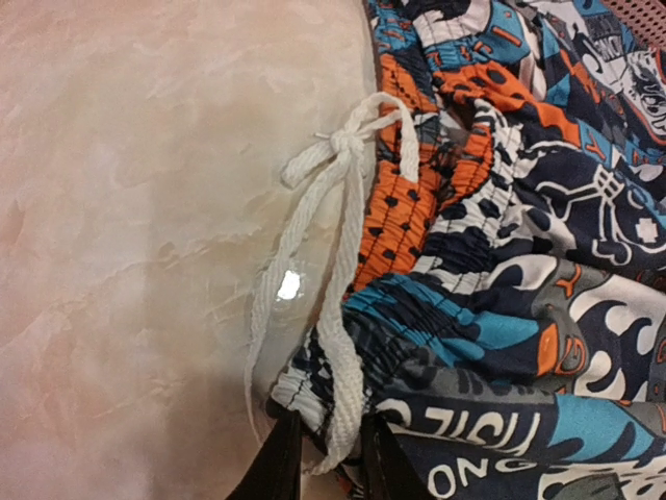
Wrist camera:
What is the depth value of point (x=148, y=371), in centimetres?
10.8 centimetres.
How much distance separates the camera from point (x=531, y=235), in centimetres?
12.3 centimetres.
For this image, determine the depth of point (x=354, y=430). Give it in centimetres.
8.7 centimetres.
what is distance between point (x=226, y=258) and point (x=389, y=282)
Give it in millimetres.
59 millimetres.
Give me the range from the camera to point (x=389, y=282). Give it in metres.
0.115 metres.
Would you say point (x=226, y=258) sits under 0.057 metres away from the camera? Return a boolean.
False
